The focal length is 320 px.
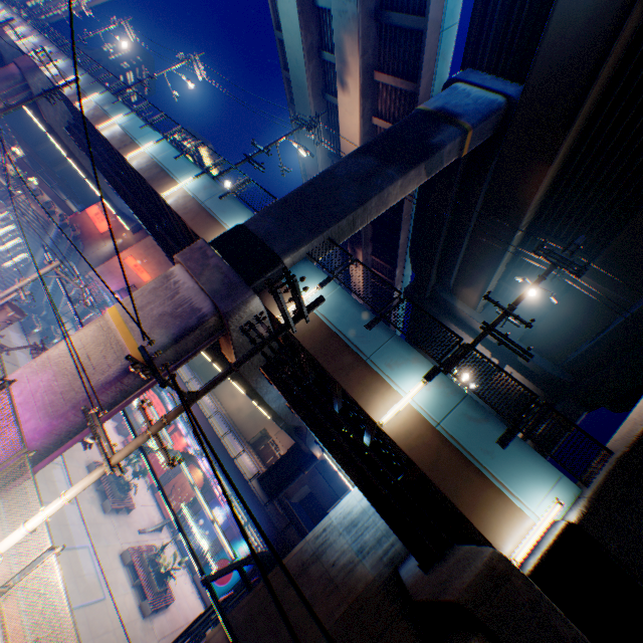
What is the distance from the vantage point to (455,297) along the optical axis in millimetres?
27266

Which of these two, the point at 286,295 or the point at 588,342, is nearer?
the point at 286,295

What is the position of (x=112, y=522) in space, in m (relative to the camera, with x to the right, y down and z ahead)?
(-14.20, 13.66, 21.80)

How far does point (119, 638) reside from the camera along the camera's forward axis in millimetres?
16484

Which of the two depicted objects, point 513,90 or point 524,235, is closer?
point 513,90

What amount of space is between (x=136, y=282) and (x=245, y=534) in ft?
155

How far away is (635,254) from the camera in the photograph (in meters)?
15.0

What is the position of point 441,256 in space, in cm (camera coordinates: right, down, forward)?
(930, -502, 2489)

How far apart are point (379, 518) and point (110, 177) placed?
28996 millimetres

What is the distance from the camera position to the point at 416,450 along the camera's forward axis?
882 cm

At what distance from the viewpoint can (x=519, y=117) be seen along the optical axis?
49.8ft

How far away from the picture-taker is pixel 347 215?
13.1m

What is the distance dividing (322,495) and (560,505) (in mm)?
43034

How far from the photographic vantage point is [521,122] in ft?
50.0

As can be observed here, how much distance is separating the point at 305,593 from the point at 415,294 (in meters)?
23.1

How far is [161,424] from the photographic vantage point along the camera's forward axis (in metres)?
6.95

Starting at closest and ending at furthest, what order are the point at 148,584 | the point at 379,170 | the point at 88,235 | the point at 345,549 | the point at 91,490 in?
the point at 379,170 < the point at 345,549 < the point at 148,584 < the point at 91,490 < the point at 88,235

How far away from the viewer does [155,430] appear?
692 cm

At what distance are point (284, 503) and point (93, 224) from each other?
148 feet

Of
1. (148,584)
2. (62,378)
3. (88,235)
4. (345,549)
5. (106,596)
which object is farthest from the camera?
(88,235)

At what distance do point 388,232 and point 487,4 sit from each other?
16020 millimetres

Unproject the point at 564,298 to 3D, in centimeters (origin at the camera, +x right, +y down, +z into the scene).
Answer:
(1461, -136, 1936)

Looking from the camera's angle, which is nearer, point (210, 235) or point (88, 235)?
point (210, 235)
